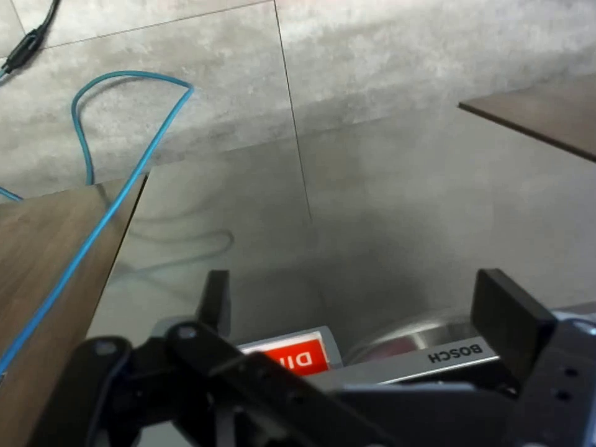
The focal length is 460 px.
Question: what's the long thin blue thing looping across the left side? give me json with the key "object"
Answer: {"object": "cable"}

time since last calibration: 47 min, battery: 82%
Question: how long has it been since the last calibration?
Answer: it's been 47 minutes since the last calibration.

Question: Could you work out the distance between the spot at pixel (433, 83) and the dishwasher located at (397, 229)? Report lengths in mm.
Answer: About 587 mm.

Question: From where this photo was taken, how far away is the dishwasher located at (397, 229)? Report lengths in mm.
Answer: About 506 mm.

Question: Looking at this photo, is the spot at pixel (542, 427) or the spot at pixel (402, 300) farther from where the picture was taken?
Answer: The spot at pixel (402, 300).

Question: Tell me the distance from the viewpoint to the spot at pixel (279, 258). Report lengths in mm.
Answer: About 489 mm.

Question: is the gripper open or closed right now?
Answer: it's open, with a wide gap between its two black fingers.

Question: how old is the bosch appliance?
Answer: i can't tell its age from a photo.

